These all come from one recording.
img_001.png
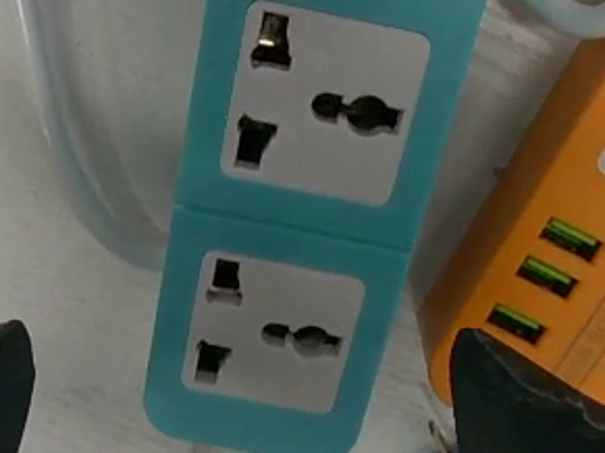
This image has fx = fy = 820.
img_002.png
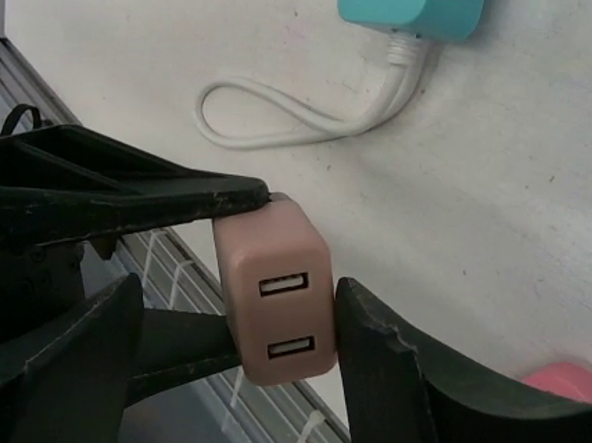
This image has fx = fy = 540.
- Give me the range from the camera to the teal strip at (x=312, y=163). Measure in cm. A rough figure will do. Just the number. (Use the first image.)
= 16
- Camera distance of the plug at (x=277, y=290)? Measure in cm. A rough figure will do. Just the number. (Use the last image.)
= 14
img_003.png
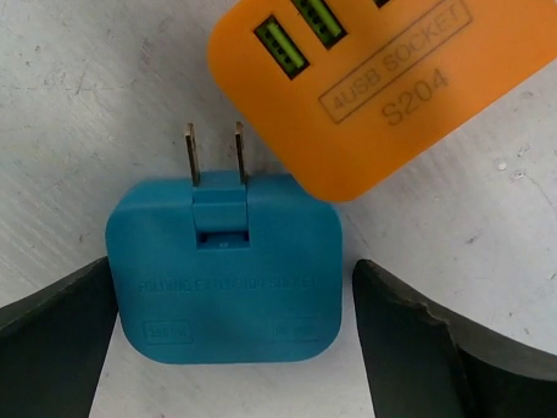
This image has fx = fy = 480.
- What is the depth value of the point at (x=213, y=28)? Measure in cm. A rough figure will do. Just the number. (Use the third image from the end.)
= 15
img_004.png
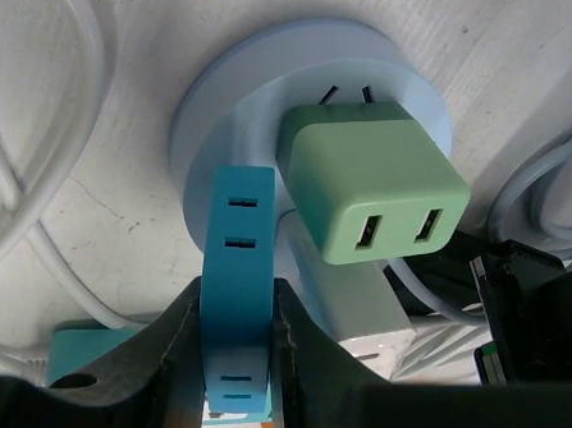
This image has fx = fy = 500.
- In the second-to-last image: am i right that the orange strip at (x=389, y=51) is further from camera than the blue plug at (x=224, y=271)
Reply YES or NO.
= NO
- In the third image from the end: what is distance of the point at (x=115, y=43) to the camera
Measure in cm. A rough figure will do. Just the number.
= 48
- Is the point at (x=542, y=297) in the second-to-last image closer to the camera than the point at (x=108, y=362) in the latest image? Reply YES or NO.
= NO
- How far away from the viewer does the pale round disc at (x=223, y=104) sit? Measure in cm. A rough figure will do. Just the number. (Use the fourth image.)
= 16
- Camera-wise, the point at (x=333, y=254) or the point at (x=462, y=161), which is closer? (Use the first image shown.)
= point at (x=333, y=254)
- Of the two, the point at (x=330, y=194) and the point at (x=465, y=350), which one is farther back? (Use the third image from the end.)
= point at (x=330, y=194)
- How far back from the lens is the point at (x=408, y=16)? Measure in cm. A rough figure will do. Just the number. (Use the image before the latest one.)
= 9
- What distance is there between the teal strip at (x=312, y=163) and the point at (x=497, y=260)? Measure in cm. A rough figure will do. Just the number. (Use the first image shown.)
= 5
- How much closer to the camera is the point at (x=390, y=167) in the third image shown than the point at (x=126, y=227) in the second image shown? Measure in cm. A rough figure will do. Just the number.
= 4
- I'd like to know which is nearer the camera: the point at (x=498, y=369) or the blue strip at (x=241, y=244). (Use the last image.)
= blue strip at (x=241, y=244)
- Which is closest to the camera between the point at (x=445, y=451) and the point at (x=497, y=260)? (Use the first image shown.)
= point at (x=497, y=260)
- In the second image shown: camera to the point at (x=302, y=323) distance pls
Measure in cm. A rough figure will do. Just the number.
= 14
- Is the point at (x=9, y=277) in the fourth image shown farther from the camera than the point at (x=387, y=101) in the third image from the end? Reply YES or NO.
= NO
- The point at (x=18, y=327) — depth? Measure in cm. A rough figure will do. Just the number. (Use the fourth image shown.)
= 23
